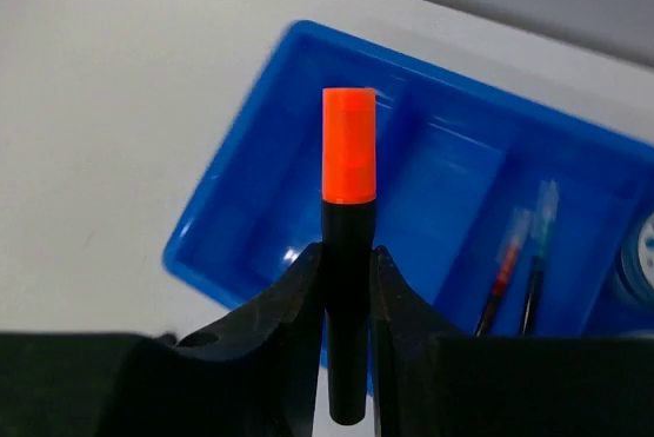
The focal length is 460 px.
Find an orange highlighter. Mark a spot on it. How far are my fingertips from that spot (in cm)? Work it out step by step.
Where the fingertips would meet: at (347, 255), depth ≈ 14.9 cm
Orange highlighter: at (348, 158), depth ≈ 12.3 cm
Ahead = object depth − fingertip depth = 12.3 − 14.9 = -2.6 cm
Right of the fingertips ≈ 0.1 cm
Down from the fingertips ≈ -2.9 cm
Straight-line distance = √(ahead² + right² + down²) = √((-2.6)² + 0.1² + (-2.9)²) = 3.9 cm
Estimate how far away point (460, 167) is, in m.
0.361
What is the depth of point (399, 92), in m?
0.328
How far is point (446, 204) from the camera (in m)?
0.357
